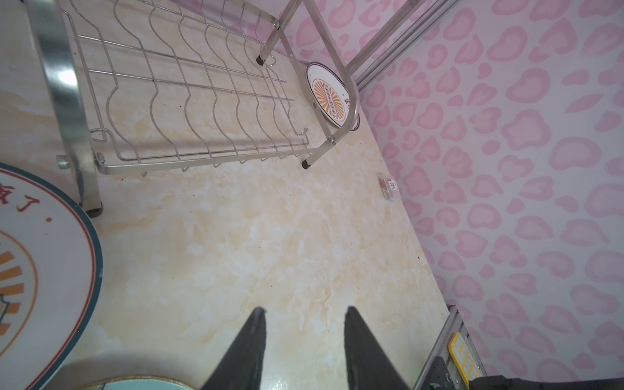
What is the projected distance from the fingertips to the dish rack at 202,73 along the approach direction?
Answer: 331 millimeters
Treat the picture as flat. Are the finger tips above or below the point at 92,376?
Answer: above
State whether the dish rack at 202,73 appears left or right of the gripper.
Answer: left
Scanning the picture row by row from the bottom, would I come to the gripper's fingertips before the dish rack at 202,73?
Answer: yes
